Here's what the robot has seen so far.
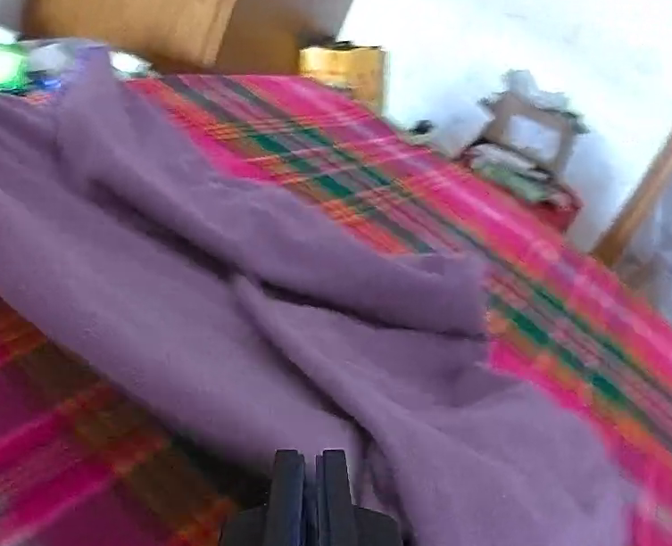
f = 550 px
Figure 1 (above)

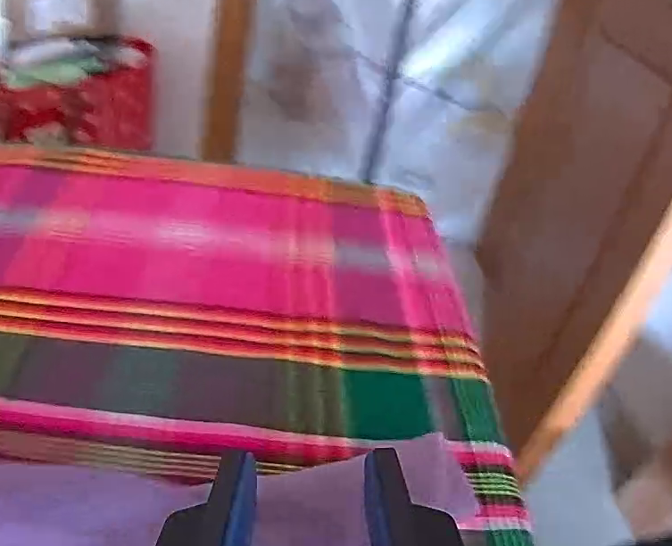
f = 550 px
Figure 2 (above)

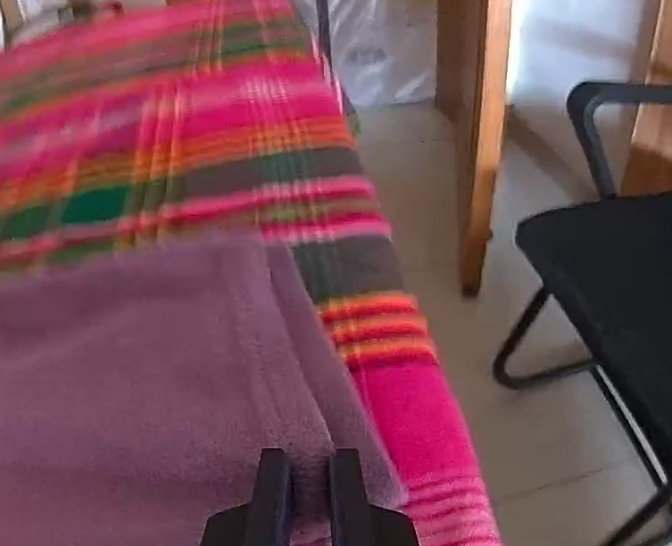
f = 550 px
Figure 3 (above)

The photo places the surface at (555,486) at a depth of 83 cm.
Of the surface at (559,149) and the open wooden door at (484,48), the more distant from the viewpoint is the surface at (559,149).
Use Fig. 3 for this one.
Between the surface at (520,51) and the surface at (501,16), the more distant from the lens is the surface at (520,51).
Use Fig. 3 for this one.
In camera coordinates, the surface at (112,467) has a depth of 12 cm.
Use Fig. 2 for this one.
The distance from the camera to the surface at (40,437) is 17 cm.
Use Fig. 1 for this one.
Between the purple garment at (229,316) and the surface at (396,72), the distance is 142 cm.
